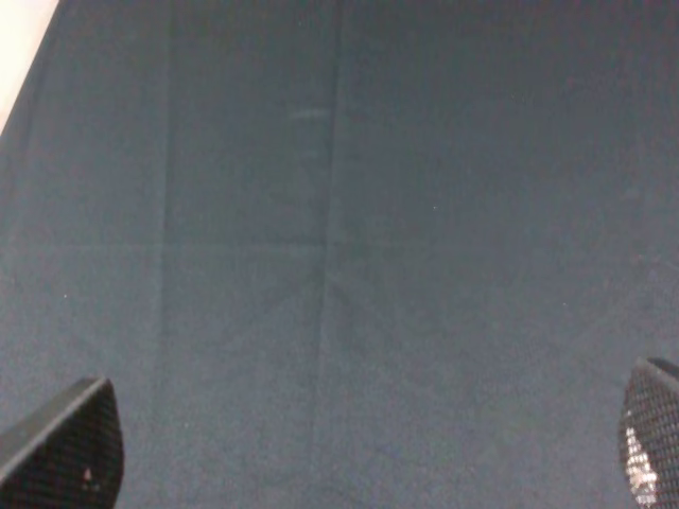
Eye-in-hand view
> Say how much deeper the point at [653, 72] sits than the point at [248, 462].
150 millimetres
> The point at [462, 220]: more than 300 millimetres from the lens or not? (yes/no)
yes
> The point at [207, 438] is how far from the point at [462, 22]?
375 millimetres
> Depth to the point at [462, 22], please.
524 millimetres
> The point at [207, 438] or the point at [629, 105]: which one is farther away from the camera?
the point at [629, 105]
